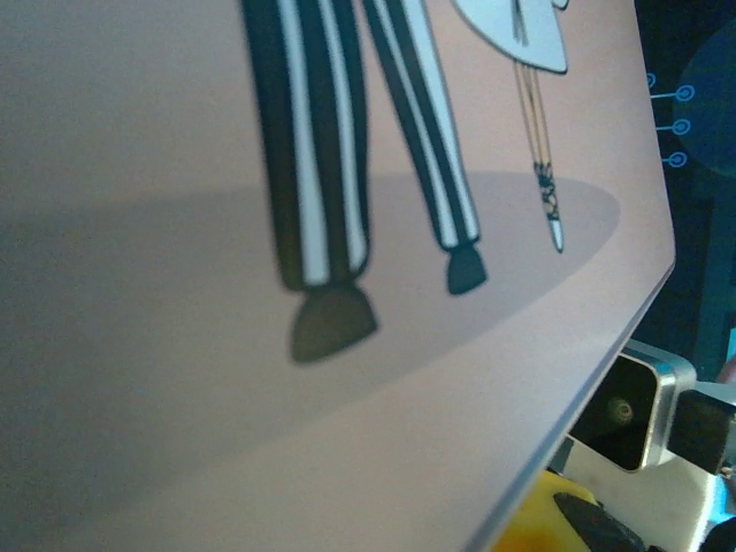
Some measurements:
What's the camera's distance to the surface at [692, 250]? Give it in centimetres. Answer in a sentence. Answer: The camera sees the surface at [692, 250] at a depth of 52.2 centimetres.
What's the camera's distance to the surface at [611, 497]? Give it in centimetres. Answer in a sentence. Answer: The z-distance from the camera to the surface at [611, 497] is 16.5 centimetres.
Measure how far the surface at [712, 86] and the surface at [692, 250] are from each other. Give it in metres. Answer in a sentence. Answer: The surface at [712, 86] and the surface at [692, 250] are 0.181 metres apart.
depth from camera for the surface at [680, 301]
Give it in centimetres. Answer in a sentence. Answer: From where the picture was taken, the surface at [680, 301] is about 53.7 centimetres away.
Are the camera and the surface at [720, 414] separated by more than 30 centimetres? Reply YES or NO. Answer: NO.
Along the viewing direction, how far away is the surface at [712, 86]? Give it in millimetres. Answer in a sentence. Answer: The surface at [712, 86] appears at a camera distance of 489 millimetres.
